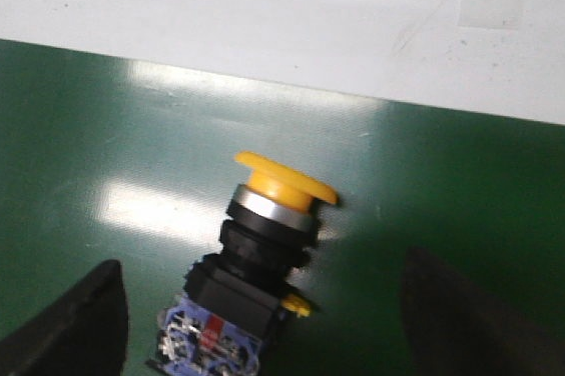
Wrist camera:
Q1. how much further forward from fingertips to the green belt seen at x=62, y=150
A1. 9.8 cm from the fingertips.

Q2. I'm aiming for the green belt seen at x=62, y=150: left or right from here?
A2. Left, that's it.

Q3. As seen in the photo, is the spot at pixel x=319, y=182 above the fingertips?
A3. Yes.

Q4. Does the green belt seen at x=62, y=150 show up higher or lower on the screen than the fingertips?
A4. The green belt seen at x=62, y=150 is higher in the image.

